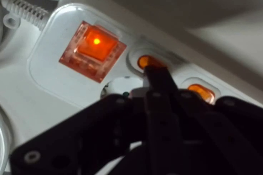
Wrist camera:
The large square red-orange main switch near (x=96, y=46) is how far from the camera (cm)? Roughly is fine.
I'd say 17 cm.
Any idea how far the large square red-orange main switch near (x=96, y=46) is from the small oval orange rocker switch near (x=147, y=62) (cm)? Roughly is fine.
Around 4 cm.
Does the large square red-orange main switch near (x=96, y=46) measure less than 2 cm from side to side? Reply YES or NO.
NO.
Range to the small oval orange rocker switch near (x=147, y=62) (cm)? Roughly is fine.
17 cm or so.
